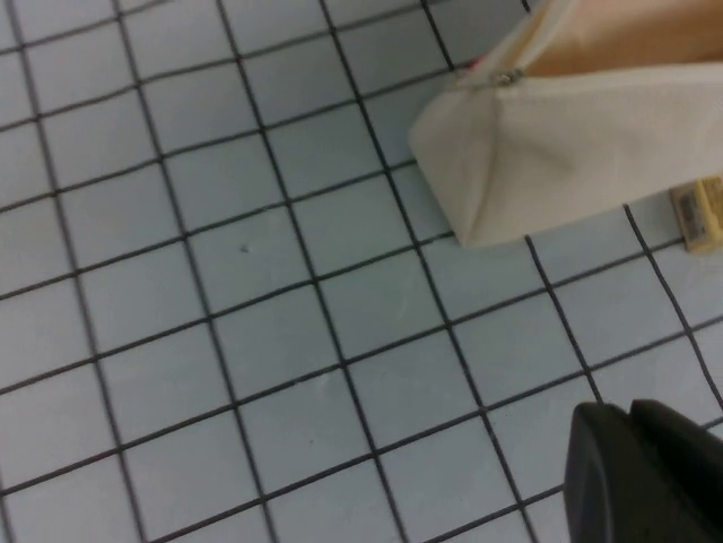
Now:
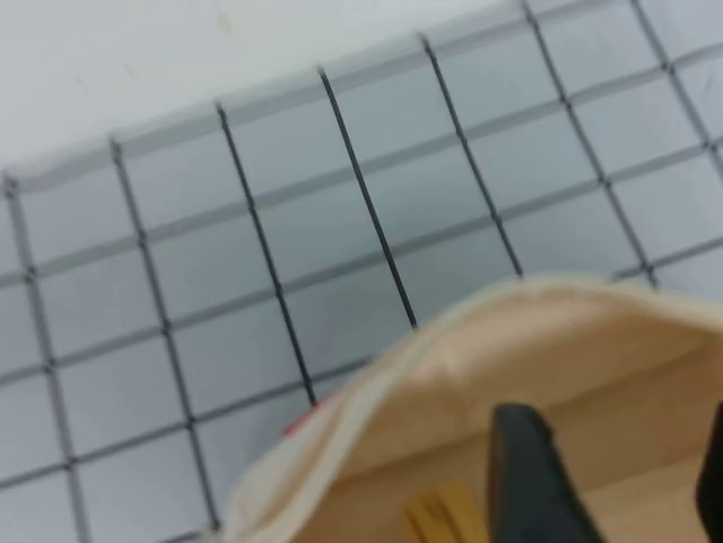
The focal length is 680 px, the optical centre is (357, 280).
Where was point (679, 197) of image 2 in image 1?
out of view
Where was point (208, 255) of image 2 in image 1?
out of view
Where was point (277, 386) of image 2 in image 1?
[414, 77]
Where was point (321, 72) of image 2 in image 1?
out of view
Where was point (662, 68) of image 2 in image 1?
out of view
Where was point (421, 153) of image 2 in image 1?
out of view
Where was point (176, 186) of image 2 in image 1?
out of view
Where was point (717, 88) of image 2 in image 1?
out of view
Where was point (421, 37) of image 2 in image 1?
out of view
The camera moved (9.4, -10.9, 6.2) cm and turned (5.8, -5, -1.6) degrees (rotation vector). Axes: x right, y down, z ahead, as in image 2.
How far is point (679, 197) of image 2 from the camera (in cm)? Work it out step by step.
In image 1: out of view, so can't triangulate
Depth by eye ≈ 31.0 cm
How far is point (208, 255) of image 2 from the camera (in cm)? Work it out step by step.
In image 1: out of view, so can't triangulate
Depth by eye ≈ 30.2 cm
